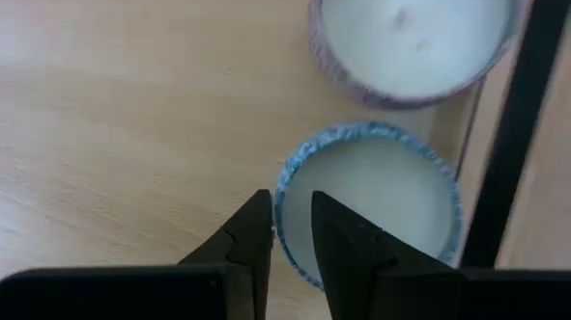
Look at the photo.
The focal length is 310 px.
Give the lateral move that would center the gripper on the blue-rimmed candle at pixel (368,204).
2.5 cm to the right
